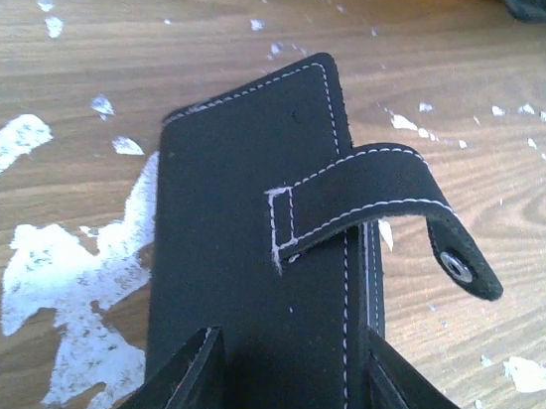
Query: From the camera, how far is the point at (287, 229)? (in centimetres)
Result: 9.8
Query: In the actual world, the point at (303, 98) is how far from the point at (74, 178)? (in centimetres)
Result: 8.3
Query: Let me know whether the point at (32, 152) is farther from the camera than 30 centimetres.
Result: No
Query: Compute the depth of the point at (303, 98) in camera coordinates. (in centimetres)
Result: 11.4
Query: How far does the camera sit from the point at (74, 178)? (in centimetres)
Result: 13.6
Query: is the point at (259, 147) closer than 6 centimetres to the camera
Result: No
